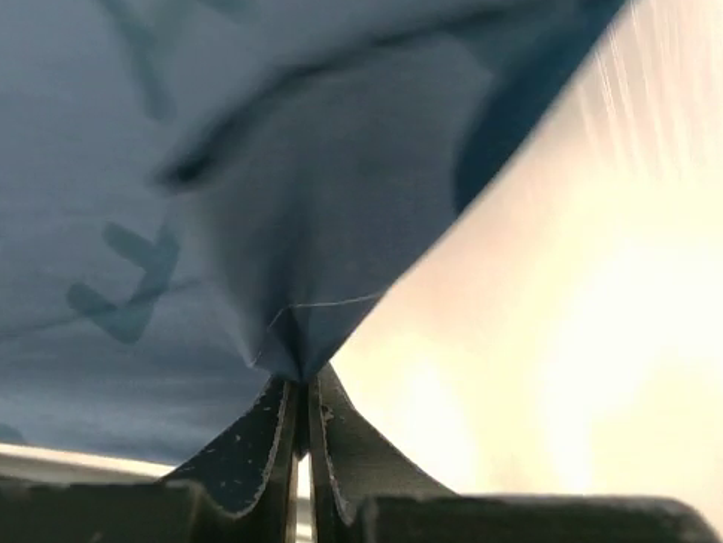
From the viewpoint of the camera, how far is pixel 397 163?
16.9cm

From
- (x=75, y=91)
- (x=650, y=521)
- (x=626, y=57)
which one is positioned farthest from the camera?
(x=75, y=91)

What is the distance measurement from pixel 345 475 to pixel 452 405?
0.501 feet

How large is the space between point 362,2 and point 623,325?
0.383 ft

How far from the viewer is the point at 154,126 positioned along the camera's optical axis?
18.6 centimetres

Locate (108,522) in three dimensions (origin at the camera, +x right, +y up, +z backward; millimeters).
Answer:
(-14, -14, -31)

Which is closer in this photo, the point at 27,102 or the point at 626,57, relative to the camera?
the point at 626,57

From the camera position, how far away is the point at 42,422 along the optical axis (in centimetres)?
24.5

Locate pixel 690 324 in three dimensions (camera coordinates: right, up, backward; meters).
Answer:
(0.092, -0.015, -0.168)

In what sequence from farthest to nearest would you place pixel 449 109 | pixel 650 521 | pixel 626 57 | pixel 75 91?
1. pixel 75 91
2. pixel 449 109
3. pixel 626 57
4. pixel 650 521

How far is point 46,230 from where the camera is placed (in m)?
0.218

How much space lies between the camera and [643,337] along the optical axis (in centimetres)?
17.7

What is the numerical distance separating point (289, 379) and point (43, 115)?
142mm

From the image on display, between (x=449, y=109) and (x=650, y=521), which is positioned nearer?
(x=650, y=521)

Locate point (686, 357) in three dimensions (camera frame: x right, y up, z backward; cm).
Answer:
(9.5, -2.5, -17.5)

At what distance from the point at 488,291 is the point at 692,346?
0.193ft

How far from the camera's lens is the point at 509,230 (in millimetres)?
170

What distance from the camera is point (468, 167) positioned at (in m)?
0.164

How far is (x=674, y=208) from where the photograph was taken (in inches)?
5.91

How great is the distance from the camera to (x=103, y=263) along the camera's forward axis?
0.216m

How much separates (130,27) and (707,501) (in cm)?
24.7

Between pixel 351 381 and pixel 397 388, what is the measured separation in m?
0.020

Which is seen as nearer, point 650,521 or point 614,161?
point 650,521
